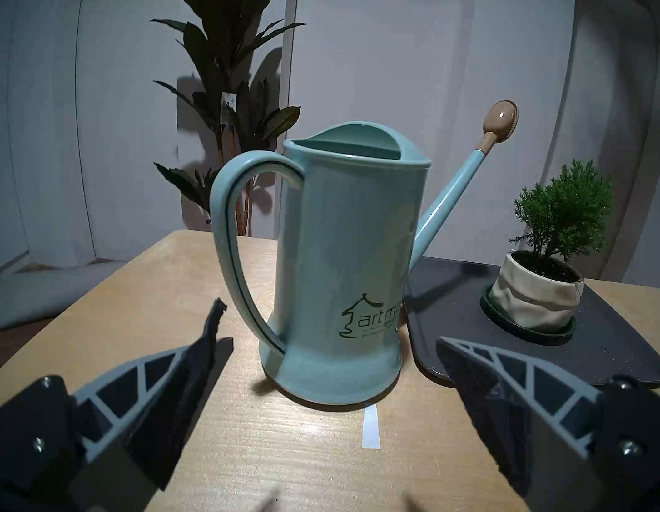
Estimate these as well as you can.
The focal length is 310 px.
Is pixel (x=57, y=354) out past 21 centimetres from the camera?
Yes.

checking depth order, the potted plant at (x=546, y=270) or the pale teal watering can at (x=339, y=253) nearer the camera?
The pale teal watering can.

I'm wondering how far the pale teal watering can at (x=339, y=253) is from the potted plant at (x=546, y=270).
32.5 centimetres.

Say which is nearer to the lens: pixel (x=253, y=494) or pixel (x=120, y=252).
Pixel (x=253, y=494).

